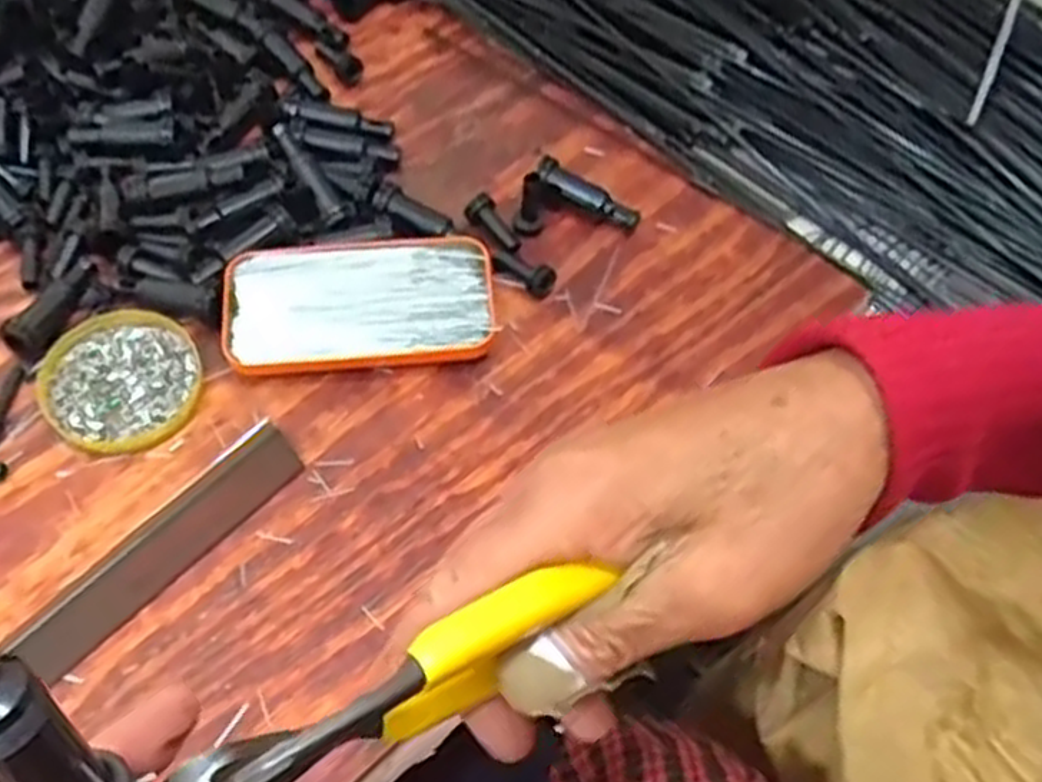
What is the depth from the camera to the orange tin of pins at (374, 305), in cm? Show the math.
Opposite edges: (221, 315), (493, 296)
True size across the line of sight ≈ 14.7 cm
Size in pixels = √((493 − 221)² + (315 − 296)²) = 273 px
Focal length ≈ 980 px
Depth = focal length × true size / size in pixels = 980 × 14.7 / 273 = 52.8 cm
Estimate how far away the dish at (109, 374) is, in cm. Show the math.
Opposite edges: (35, 382), (203, 382)
True size across the line of sight ≈ 8.9 cm
Size in pixels = 203 − 35 = 168 px
Depth = focal length × true size / size in pixels = 980 × 8.9 / 168 = 51.9 cm
